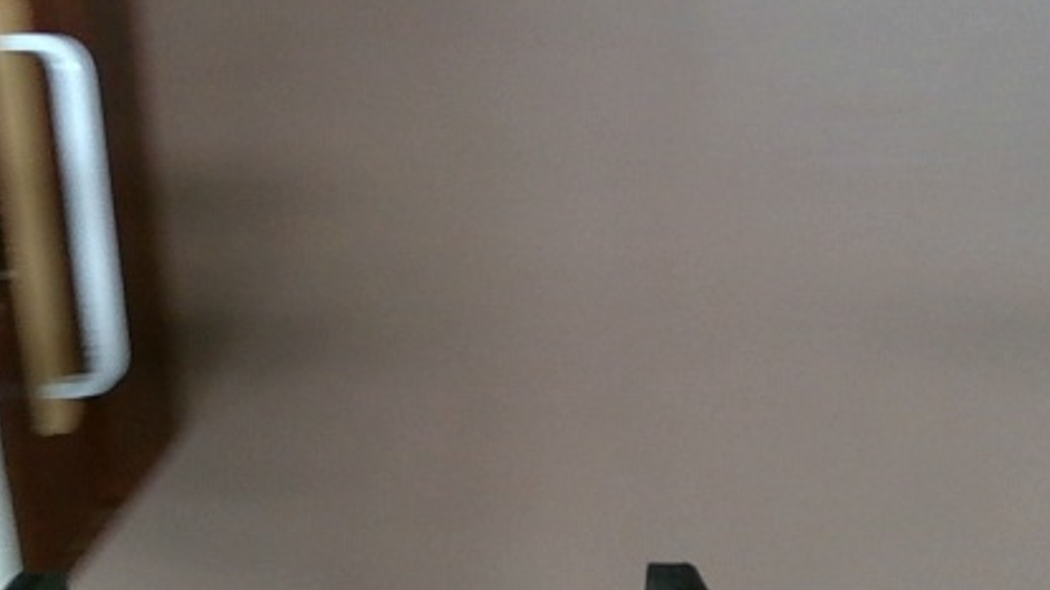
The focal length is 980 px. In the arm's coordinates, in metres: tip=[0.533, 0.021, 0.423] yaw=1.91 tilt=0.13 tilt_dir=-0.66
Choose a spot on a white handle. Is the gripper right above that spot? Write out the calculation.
White handle: pixel (71, 71)
Spot straight below the gripper: (479, 145)
Offset right in the picture ≈ -0.185 m
Offset up in the picture ≈ 0.052 m
Picture right, in the arm's axes = (cos(yaw), sin(yaw)) = (cos(1.91), sin(1.91)) = (-0.333, 0.943)
Picture up, in the arm's axes = (-sin(yaw), cos(yaw)) = (-0.943, -0.333)
Move = offset right × picture right + offset up × picture up = -0.185 × (-0.333, 0.943) + 0.052 × (-0.943, -0.333) = (0.013, -0.192) m
New position = tip + move = (0.533, 0.021) + (0.013, -0.192) = (0.546, -0.171) m
Length of the move = √(0.013² + (-0.192)²) = 0.192 m
Lined up (within 0.02 m)? 0.192 ≥ 0.02, so no
